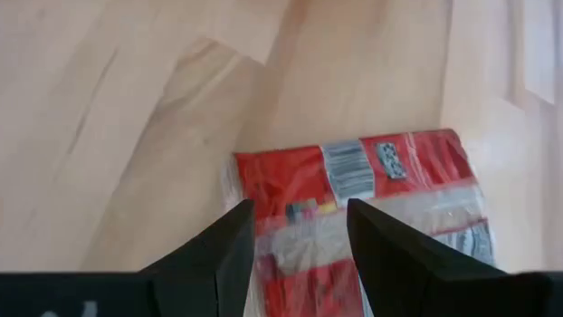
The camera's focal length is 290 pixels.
What's the camera depth reading for the spot at pixel <470, 130>?
(A) 8.9 inches (B) 18.4 inches
=> A
Has the spot at pixel <359, 68> got more than 5 inches of space between it and the camera?
(A) Yes (B) No
=> A
Find the distance between the spot at pixel <67, 93> and the camera.
(A) 21.5 inches (B) 5.3 inches (C) 10.7 inches
=> B
Length of the straight line joining the spot at pixel <133, 162> and the spot at pixel <67, 93>?
(A) 1.0 inches (B) 1.8 inches
=> B
Given the spot at pixel <322, 249> and the spot at pixel <294, 52>, return the one farther from the camera.
(A) the spot at pixel <294, 52> (B) the spot at pixel <322, 249>
=> A
Estimate depth: the spot at pixel <38, 91>.
(A) 8.9 inches (B) 5.2 inches
=> B
Tell me if the spot at pixel <133, 162> is beyond 3 inches from the camera.
(A) No (B) Yes
=> B
